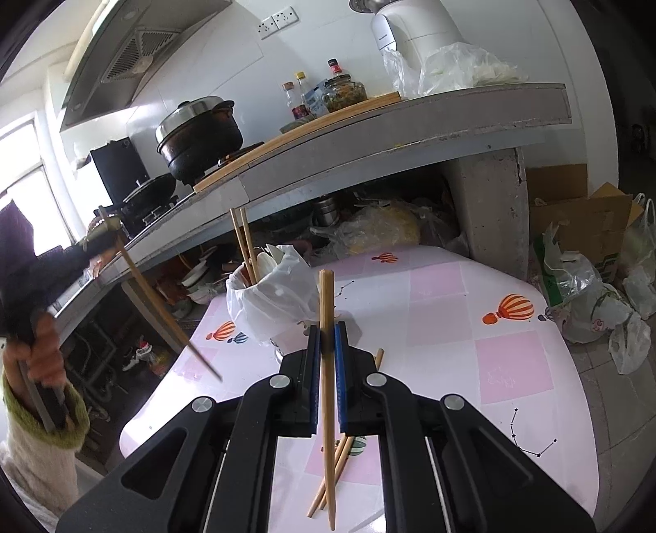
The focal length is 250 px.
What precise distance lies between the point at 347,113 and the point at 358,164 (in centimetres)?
8.5

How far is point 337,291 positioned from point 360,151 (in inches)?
10.96

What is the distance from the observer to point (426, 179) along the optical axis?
0.763 metres

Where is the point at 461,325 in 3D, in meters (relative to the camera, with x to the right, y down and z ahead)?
(0.195, 0.078, 0.317)

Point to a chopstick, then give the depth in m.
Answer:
[326,316], 0.125 m

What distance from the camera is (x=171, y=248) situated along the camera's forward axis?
2.129 feet

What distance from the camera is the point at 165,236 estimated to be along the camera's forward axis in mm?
570

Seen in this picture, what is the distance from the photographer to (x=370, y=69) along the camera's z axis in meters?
0.655

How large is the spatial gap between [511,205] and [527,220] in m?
0.053

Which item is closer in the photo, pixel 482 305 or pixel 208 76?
pixel 482 305

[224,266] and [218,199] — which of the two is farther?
[224,266]

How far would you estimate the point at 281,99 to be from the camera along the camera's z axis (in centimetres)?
79.3

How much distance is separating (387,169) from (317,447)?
429 mm

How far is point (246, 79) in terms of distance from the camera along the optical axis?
0.765 meters

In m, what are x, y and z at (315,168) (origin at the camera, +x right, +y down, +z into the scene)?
(-0.016, -0.163, 0.381)

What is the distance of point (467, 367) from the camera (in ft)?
0.858

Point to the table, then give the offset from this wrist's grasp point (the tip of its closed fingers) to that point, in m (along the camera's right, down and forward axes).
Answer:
(492,361), offset (0.208, 0.076, 0.120)

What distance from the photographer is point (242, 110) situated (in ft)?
2.785

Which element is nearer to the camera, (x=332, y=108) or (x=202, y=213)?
(x=202, y=213)

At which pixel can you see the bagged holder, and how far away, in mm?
(271, 299), 316 mm
